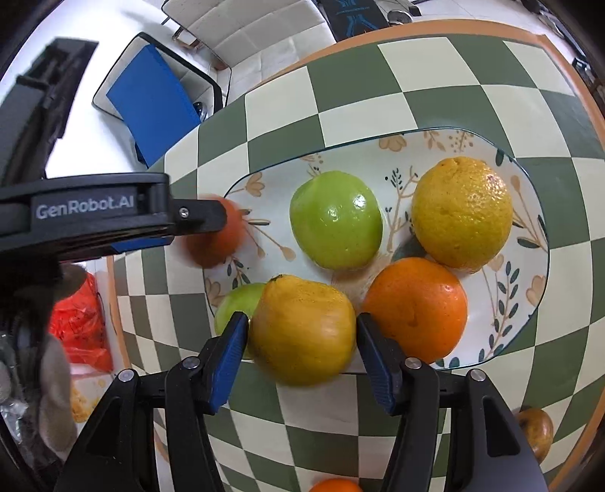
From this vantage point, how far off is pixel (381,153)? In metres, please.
0.143 metres, roughly.
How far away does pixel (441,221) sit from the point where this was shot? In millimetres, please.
Roughly 97 millimetres.
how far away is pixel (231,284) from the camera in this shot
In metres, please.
0.209 metres from the camera.
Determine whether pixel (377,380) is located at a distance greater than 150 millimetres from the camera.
no
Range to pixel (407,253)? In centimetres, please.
15.1 centimetres from the camera.
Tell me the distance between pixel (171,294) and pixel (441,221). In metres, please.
Close to 0.312 metres.
